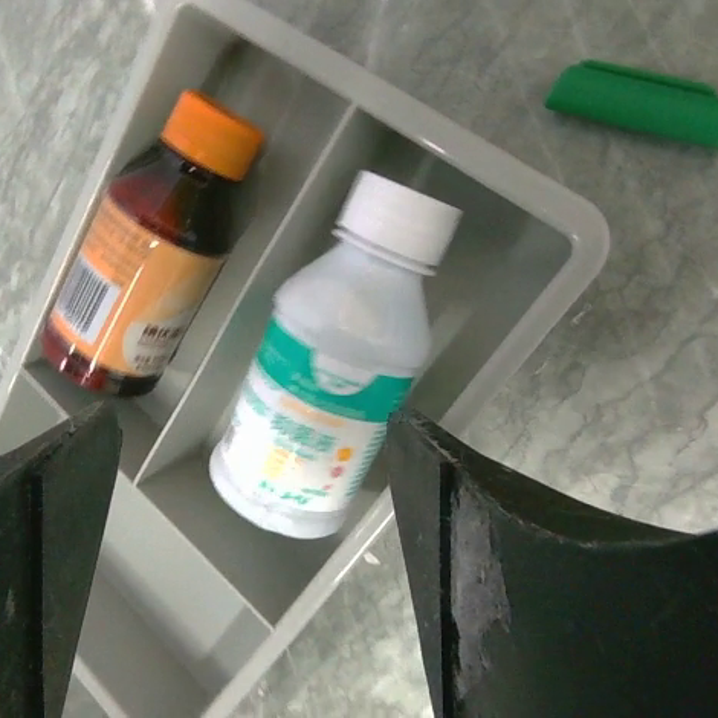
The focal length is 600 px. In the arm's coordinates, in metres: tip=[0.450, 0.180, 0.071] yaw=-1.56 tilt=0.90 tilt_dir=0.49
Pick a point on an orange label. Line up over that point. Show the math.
Orange label: pixel (133, 291)
Going straight down, the gripper lands at: (286, 406)
Offset right in the image ≈ -0.056 m
Offset up in the image ≈ 0.030 m
Image right, in the arm's axes = (cos(yaw), sin(yaw)) = (cos(-1.56), sin(-1.56)) = (0.011, -1.000)
Image up, in the arm's axes = (-sin(yaw), cos(yaw)) = (1.000, 0.011)
Move = offset right * image right + offset up * image up = -0.056 * (0.011, -1.000) + 0.030 * (1.000, 0.011) = (0.029, 0.056) m
New position = tip + move = (0.450, 0.180) + (0.029, 0.056) = (0.479, 0.236) m
Distance to move = sqrt(0.029^2 + 0.056^2) = 0.063 m
Lined up already (within 0.02 m)? 0.063 >= 0.02, so no
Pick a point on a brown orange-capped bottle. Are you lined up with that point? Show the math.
Brown orange-capped bottle: pixel (153, 251)
Going straight down, the gripper lands at: (286, 406)
Offset right in the image ≈ -0.049 m
Offset up in the image ≈ 0.042 m
Image right, in the arm's axes = (cos(yaw), sin(yaw)) = (cos(-1.56), sin(-1.56)) = (0.011, -1.000)
Image up, in the arm's axes = (-sin(yaw), cos(yaw)) = (1.000, 0.011)
Move = offset right * image right + offset up * image up = -0.049 * (0.011, -1.000) + 0.042 * (1.000, 0.011) = (0.041, 0.049) m
New position = tip + move = (0.450, 0.180) + (0.041, 0.049) = (0.491, 0.229) m
Distance to move = sqrt(0.041^2 + 0.049^2) = 0.064 m
Lined up (within 0.02 m)? 0.064 >= 0.02, so no
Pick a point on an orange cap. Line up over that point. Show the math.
Orange cap: pixel (214, 138)
Going straight down, the gripper lands at: (286, 406)
Offset right in the image ≈ -0.031 m
Offset up in the image ≈ 0.075 m
Image right, in the arm's axes = (cos(yaw), sin(yaw)) = (cos(-1.56), sin(-1.56)) = (0.011, -1.000)
Image up, in the arm's axes = (-sin(yaw), cos(yaw)) = (1.000, 0.011)
Move = offset right * image right + offset up * image up = -0.031 * (0.011, -1.000) + 0.075 * (1.000, 0.011) = (0.075, 0.032) m
New position = tip + move = (0.450, 0.180) + (0.075, 0.032) = (0.525, 0.212) m
Distance to move = sqrt(0.075^2 + 0.032^2) = 0.082 m
Lined up already (within 0.02 m)? 0.082 >= 0.02, so no
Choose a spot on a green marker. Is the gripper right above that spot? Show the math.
Green marker: pixel (616, 95)
Going straight down, the gripper lands at: (286, 406)
Offset right in the image ≈ 0.072 m
Offset up in the image ≈ 0.079 m
Image right, in the arm's axes = (cos(yaw), sin(yaw)) = (cos(-1.56), sin(-1.56)) = (0.011, -1.000)
Image up, in the arm's axes = (-sin(yaw), cos(yaw)) = (1.000, 0.011)
Move = offset right * image right + offset up * image up = 0.072 * (0.011, -1.000) + 0.079 * (1.000, 0.011) = (0.080, -0.071) m
New position = tip + move = (0.450, 0.180) + (0.080, -0.071) = (0.530, 0.109) m
Distance to move = sqrt(0.080^2 + (-0.071)^2) = 0.107 m
Lined up (within 0.02 m)? 0.107 >= 0.02, so no
